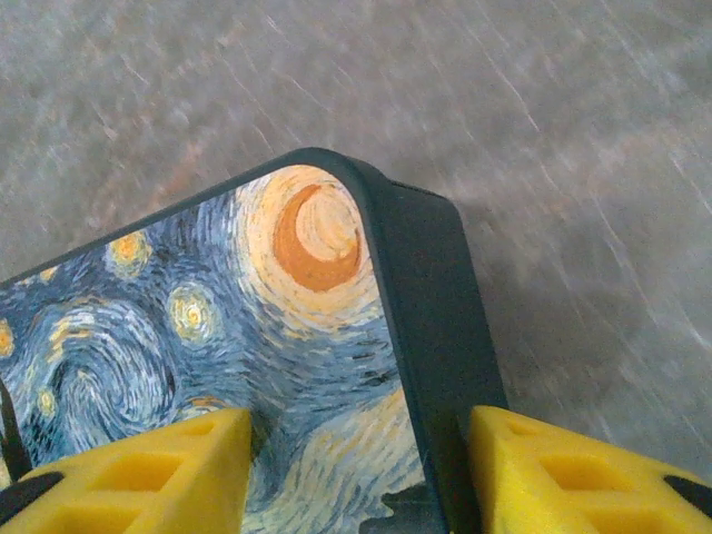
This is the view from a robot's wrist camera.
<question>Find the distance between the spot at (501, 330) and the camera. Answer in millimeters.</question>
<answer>141</answer>
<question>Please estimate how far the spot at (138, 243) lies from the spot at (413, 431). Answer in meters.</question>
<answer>0.079</answer>
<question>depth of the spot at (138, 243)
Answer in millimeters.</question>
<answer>107</answer>
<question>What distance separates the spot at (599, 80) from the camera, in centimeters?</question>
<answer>12.5</answer>
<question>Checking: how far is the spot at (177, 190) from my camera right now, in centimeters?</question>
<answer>20.3</answer>
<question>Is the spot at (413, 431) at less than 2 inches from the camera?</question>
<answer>No</answer>
